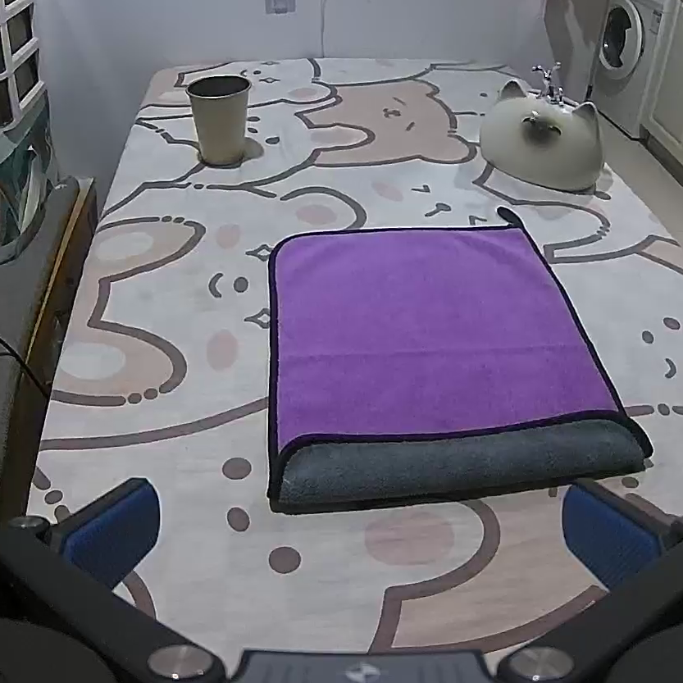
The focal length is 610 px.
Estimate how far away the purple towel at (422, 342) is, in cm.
57.9
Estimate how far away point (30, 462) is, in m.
0.758
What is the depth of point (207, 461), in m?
0.449
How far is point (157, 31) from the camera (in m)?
1.021
